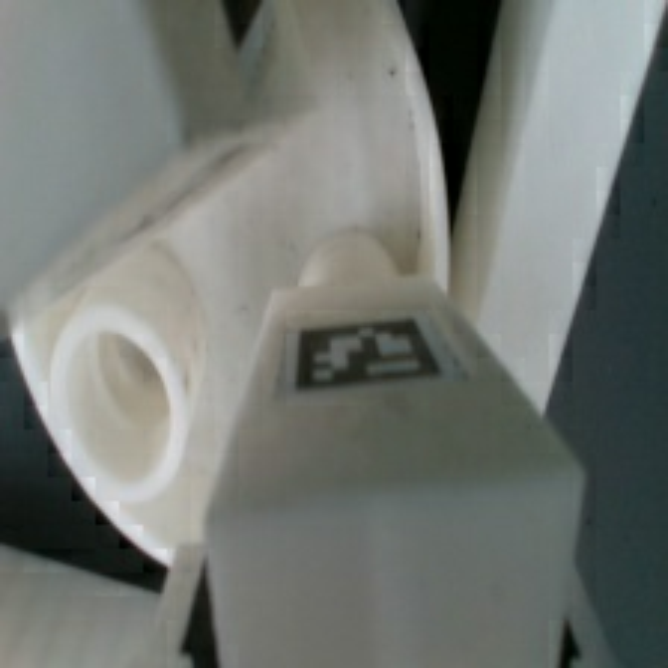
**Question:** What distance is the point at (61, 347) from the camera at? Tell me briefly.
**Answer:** Looks like 4.5 inches.

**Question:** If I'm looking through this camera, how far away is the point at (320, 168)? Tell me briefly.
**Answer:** Approximately 4.9 inches.

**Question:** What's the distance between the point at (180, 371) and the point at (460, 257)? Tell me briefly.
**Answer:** Roughly 2.8 inches in a straight line.

